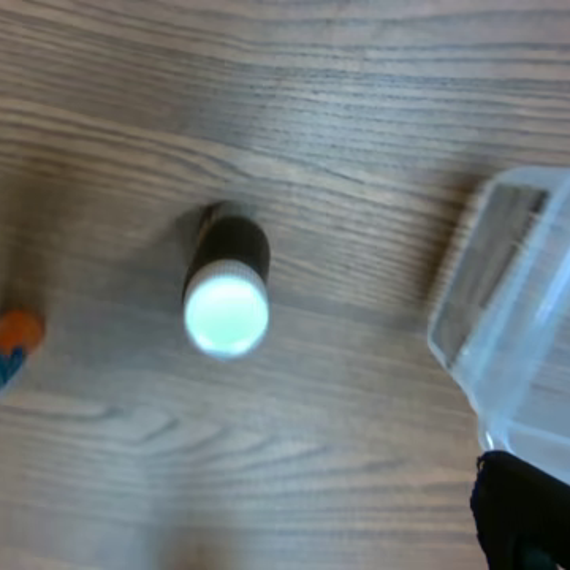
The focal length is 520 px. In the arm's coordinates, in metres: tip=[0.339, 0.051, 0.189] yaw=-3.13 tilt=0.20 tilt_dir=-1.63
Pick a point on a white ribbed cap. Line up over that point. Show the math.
White ribbed cap: pixel (227, 309)
Spot straight below the gripper: (221, 324)
Error right in the image ≈ 0.002 m
Error up in the image ≈ 0.005 m
Image right, in the arm's axes = (cos(yaw), sin(yaw)) = (cos(-3.13), sin(-3.13)) = (-1.000, -0.012)
Image up, in the arm's axes = (-sin(yaw), cos(yaw)) = (0.012, -1.000)
Move = error right × image right + error up × image up = 0.002 × (-1.000, -0.012) + 0.005 × (0.012, -1.000) = (-0.002, -0.005) m
Target = tip + move = (0.339, 0.051) + (-0.002, -0.005) = (0.337, 0.046) m
Length of the move = √((-0.002)² + (-0.005)²) = 0.005 m
Lined up already (within 0.02 m)? 0.005 < 0.02, so yes
